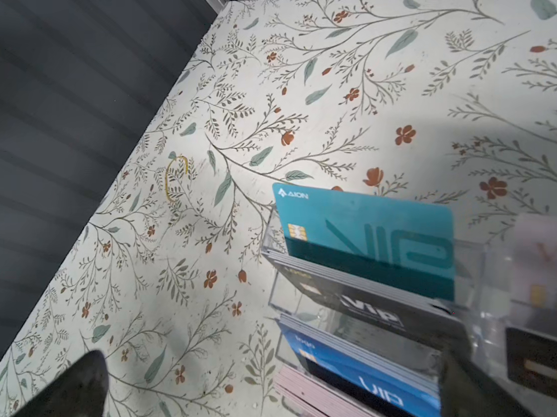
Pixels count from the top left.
(1) alignment move for the teal card located at [383, 239] in centimeters?
Solution: right 4.8, then up 0.2
(2) What distance along the pointing axis separates the jaws from the teal card located at [383, 239] in centimeters? Digits only.
Solution: 5.4
